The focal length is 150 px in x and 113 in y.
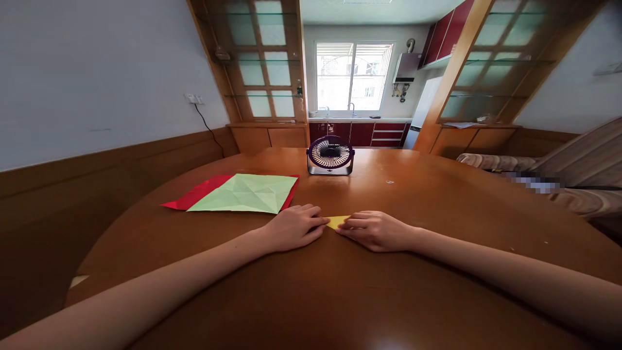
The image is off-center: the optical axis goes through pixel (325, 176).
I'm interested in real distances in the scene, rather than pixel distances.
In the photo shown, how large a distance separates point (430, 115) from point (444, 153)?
60.2cm

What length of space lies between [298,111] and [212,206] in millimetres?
1812

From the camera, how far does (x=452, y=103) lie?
1.68 metres

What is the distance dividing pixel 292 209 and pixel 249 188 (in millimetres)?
236

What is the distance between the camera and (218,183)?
495mm

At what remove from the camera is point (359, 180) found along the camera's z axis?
601 millimetres

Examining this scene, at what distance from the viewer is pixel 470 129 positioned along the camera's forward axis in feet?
5.46

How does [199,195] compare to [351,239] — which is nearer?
[351,239]

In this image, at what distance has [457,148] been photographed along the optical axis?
1738 mm

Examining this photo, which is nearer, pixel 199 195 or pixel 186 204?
pixel 186 204

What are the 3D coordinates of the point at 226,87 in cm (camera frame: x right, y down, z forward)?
(-102.9, -122.8, 161.2)

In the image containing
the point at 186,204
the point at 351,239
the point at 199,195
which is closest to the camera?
the point at 351,239

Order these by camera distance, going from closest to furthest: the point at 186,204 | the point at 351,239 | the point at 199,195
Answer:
the point at 351,239, the point at 186,204, the point at 199,195

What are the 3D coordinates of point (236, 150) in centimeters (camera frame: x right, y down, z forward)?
(-109.1, -41.5, 189.5)

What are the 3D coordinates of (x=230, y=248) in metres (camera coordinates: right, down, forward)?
(-0.135, 0.137, 0.220)

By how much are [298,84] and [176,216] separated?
1822 millimetres

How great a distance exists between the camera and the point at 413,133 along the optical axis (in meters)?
2.47

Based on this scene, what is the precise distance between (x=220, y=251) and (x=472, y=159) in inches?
75.12

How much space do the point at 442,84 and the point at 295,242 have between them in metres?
2.38

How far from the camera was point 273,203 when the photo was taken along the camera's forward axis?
0.38m

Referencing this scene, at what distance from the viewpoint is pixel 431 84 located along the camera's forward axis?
2359 mm

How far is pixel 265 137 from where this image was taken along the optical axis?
173.8 centimetres
